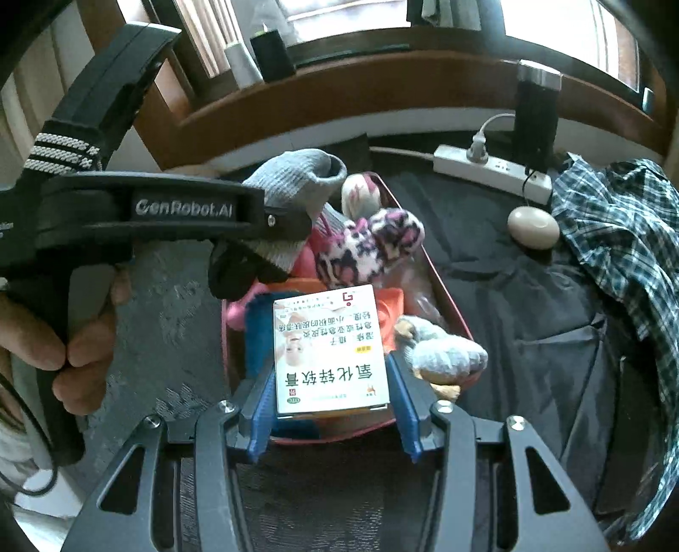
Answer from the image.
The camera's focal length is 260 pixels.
Prompt: Please report the distance between the lens and the spot at pixel <396, 106>. (Unit: mm) Tell me briefly.
Response: Approximately 394 mm.

Prompt: Please report the distance between the lens and the spot at pixel <424, 305>. (Unit: mm) Tell me briefly.
Response: Roughly 184 mm.

Prompt: Range to the spot at pixel <222, 149>, in mm? Tell me briefly.
Response: I'd say 463 mm.

Prompt: The spot at pixel <293, 71> or the spot at pixel <369, 108>, farther from camera? Tell me briefly.
Response: The spot at pixel <369, 108> lies farther out.

